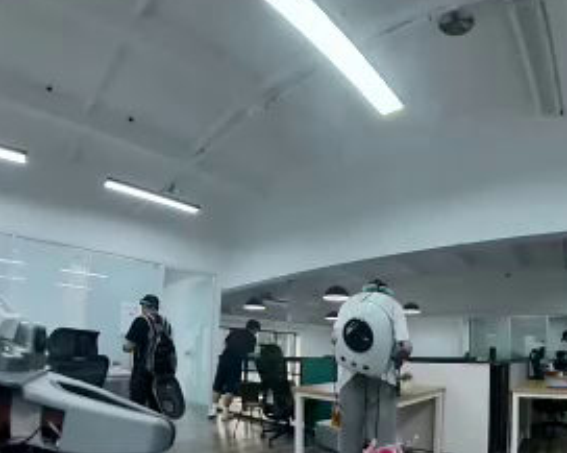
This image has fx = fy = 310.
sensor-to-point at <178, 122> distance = 4.0 metres.
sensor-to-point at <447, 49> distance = 2.3 metres.
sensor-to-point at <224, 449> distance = 2.8 metres.
